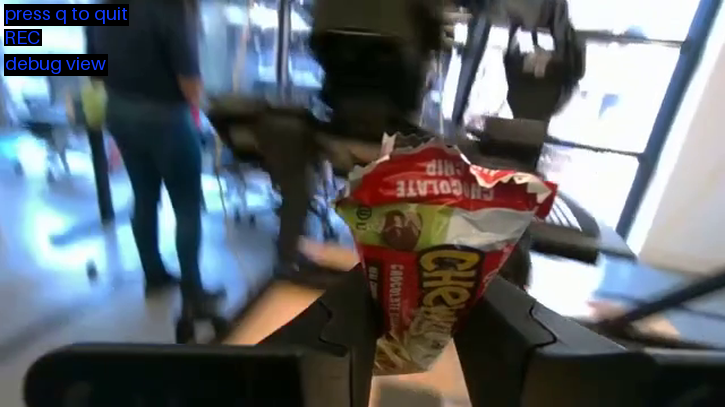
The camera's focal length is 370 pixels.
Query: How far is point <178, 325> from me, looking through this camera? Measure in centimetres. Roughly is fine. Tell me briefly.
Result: Approximately 50 cm.
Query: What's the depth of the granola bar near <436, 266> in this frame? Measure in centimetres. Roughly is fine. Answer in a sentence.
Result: The camera is 7 cm from the granola bar near <436, 266>.
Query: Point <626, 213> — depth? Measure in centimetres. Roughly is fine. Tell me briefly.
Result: About 309 cm from the camera.
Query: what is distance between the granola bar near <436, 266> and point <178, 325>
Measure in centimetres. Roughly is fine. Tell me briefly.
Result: Roughly 53 cm.
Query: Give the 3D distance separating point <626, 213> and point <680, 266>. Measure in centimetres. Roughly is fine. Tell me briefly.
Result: Roughly 55 cm.
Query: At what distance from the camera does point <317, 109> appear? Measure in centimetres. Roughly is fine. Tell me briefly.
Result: Maybe 20 cm.
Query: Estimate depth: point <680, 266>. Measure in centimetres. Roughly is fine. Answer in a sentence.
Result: The depth is 274 cm.
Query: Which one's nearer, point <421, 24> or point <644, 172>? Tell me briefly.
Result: Point <421, 24>, by the look of it.
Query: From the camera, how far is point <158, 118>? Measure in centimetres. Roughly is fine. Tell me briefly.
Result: Roughly 156 cm from the viewpoint.
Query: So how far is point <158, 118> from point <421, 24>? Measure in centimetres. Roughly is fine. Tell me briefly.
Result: Close to 170 cm.
